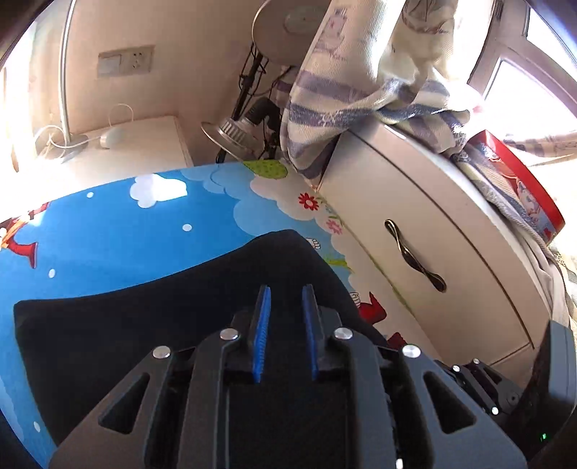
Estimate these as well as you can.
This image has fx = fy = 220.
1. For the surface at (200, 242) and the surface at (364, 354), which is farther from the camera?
The surface at (200, 242)
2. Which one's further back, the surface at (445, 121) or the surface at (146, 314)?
The surface at (445, 121)
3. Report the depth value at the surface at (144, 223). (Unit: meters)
0.255 metres
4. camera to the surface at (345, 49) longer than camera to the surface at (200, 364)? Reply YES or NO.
YES
